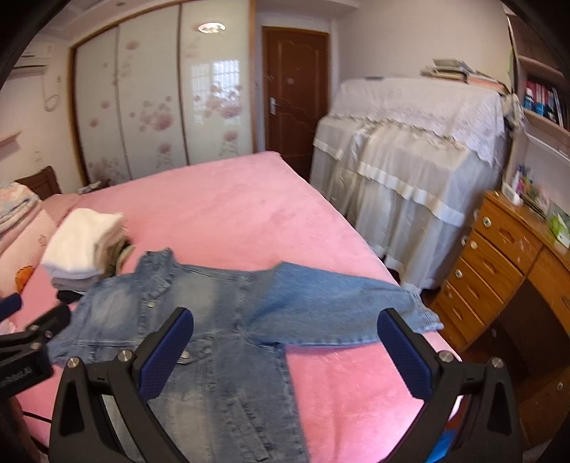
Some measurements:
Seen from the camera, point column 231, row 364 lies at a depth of 13 inches.
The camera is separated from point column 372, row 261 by 22 inches.
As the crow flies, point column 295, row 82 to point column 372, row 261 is 103 inches.
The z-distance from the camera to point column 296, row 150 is 108 inches.
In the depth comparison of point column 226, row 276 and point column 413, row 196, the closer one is point column 226, row 276.
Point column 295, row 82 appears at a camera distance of 85 inches.
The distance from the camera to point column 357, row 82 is 53 inches.
